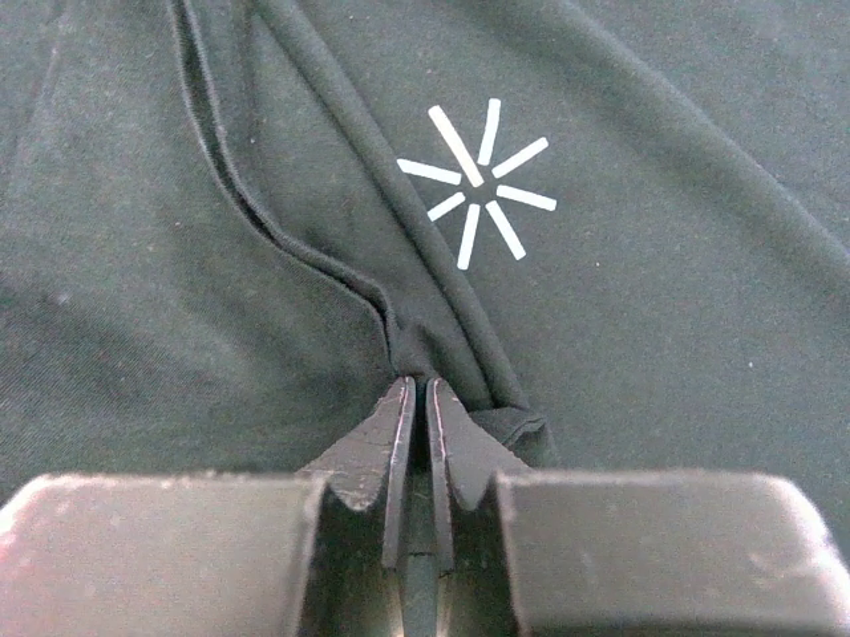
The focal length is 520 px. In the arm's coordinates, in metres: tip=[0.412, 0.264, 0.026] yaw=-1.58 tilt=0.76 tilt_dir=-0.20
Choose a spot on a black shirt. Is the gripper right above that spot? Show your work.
Black shirt: at (638, 305)
Spot straight below the gripper: (402, 377)
Gap right in the picture: about 0.085 m
Gap up in the picture: about 0.021 m
Picture right, in the arm's axes = (cos(yaw), sin(yaw)) = (cos(-1.58), sin(-1.58)) = (-0.009, -1.000)
Picture up, in the arm's axes = (-sin(yaw), cos(yaw)) = (1.000, -0.009)
Move = gap right * picture right + gap up * picture up = 0.085 * (-0.009, -1.000) + 0.021 * (1.000, -0.009) = (0.020, -0.085) m
New position = tip + move = (0.412, 0.264) + (0.020, -0.085) = (0.432, 0.179) m
Distance to move = sqrt(0.020^2 + (-0.085)^2) = 0.087 m
Lined up (within 0.02 m)? 0.087 >= 0.02, so no
